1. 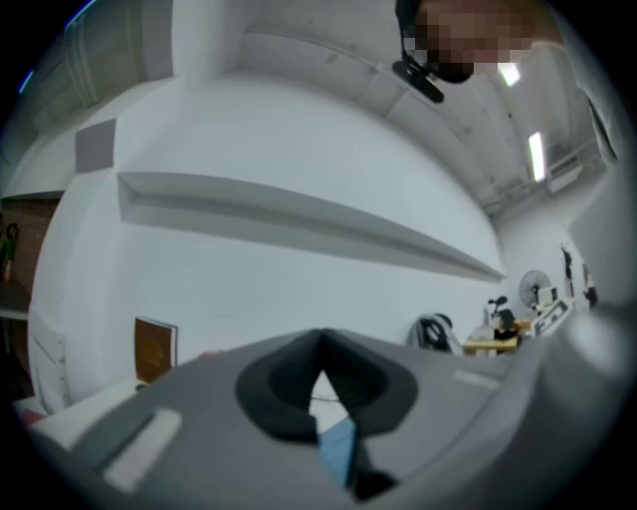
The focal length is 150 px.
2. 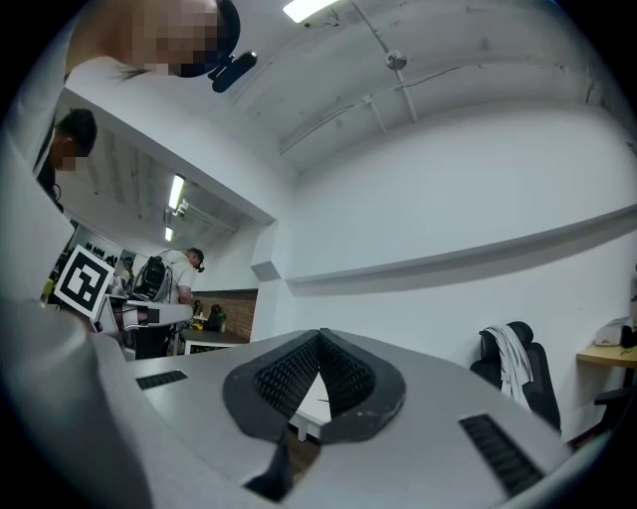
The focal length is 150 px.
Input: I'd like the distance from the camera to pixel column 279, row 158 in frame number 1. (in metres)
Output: 0.53 meters
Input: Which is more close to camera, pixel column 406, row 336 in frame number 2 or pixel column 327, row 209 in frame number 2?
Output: Pixel column 406, row 336 in frame number 2
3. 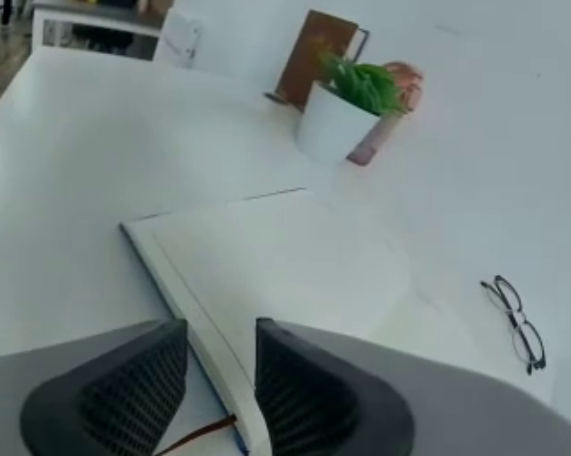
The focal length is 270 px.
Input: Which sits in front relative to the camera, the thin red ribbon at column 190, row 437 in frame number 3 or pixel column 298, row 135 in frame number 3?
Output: The thin red ribbon at column 190, row 437 in frame number 3
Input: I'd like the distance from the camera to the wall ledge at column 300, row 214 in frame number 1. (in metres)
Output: 0.65 meters
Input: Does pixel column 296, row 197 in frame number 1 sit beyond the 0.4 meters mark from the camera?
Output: Yes
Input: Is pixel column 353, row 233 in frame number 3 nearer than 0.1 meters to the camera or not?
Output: No
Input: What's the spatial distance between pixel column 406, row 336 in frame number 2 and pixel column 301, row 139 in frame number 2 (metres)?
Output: 2.33 meters
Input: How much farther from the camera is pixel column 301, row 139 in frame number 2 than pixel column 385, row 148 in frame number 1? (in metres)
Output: 0.73 meters
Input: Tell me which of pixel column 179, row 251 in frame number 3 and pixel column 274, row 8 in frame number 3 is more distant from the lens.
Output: Pixel column 274, row 8 in frame number 3
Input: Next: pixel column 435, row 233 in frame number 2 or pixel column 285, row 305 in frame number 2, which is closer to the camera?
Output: Pixel column 435, row 233 in frame number 2
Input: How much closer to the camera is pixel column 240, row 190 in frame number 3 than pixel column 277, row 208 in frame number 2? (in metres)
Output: 1.45 meters
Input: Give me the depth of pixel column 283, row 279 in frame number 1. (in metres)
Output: 0.56 meters
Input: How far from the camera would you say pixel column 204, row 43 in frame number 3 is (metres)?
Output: 0.69 meters
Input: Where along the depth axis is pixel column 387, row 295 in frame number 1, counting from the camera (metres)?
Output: 0.71 meters
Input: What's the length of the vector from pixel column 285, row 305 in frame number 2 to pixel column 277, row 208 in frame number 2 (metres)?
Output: 1.10 meters
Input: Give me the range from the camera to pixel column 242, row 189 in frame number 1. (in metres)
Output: 0.49 meters
